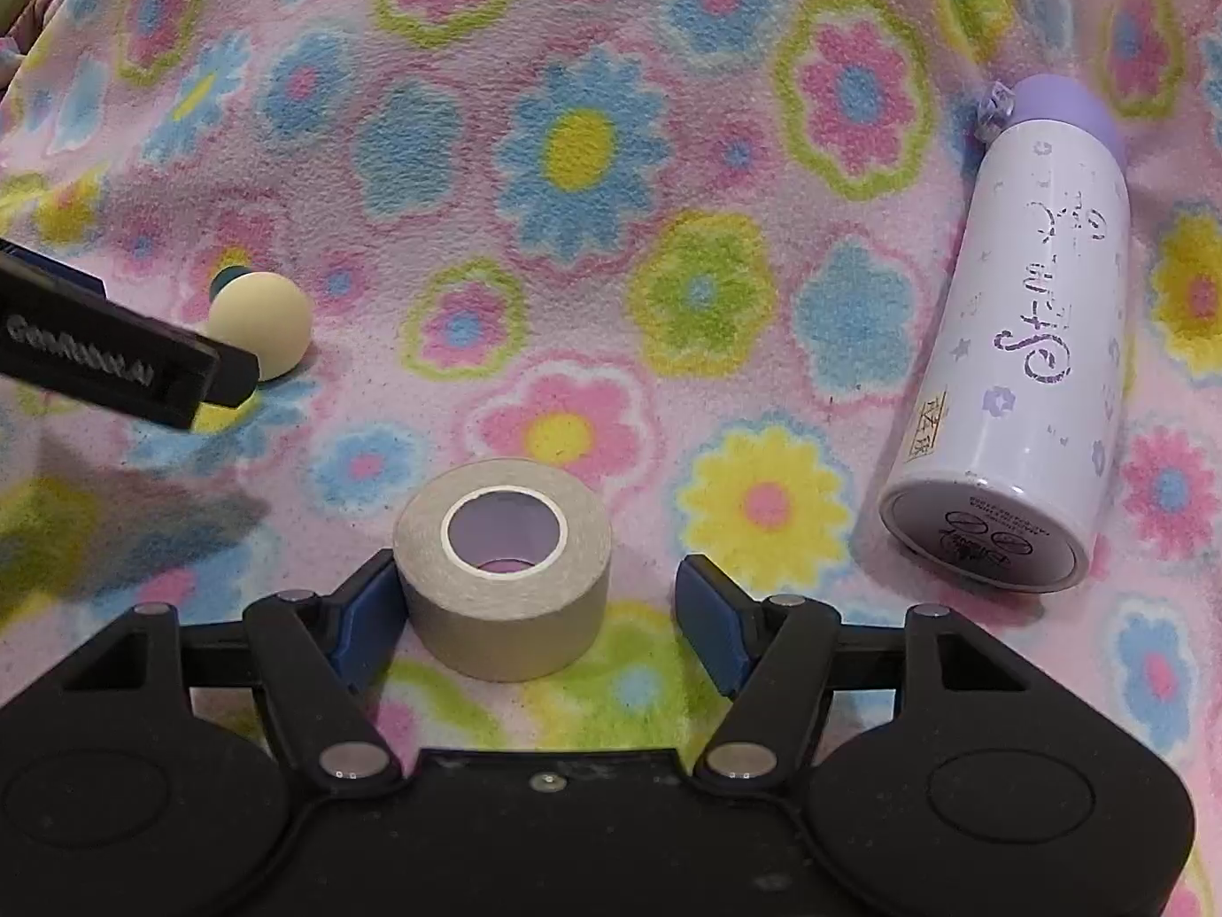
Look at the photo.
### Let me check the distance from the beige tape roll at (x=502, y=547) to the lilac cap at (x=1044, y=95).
25.7 centimeters

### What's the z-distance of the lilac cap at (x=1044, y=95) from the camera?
18.5 centimeters

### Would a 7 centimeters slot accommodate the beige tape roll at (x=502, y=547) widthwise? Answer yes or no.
Yes

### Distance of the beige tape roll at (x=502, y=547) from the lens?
13.1 centimeters

